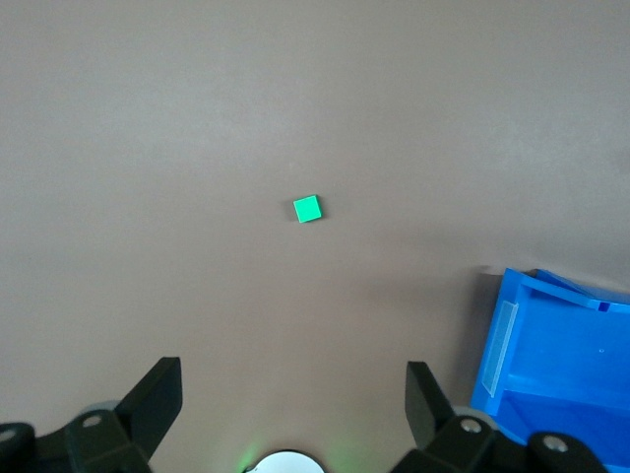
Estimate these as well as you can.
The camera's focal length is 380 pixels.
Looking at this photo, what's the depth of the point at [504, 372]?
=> Somewhere near 57.6 cm.
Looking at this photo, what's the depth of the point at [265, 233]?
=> Somewhere near 63.1 cm.
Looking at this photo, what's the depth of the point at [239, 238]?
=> Somewhere near 63.4 cm.
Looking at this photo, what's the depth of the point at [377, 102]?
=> Somewhere near 58.6 cm.
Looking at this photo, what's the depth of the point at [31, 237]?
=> Somewhere near 65.1 cm.
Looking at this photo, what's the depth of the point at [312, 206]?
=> Somewhere near 58.8 cm.
